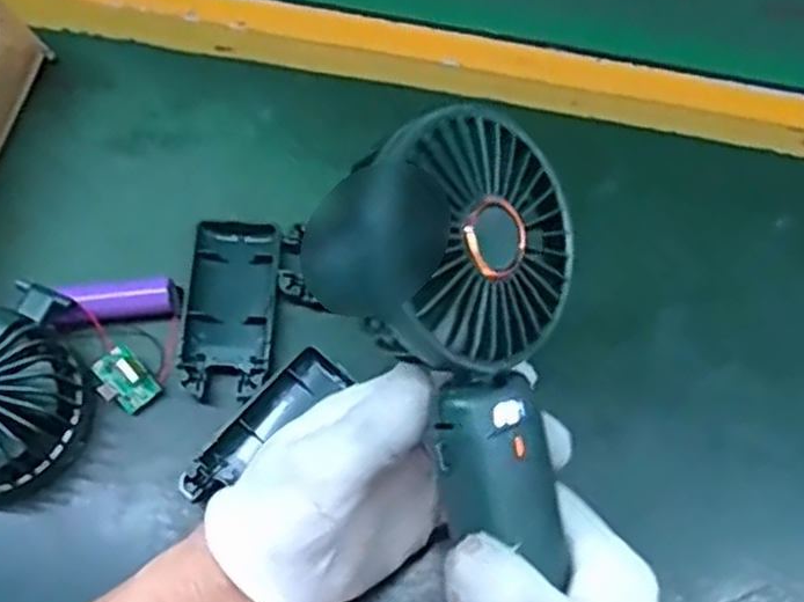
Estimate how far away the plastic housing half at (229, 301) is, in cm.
42.3
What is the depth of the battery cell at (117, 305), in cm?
42.0
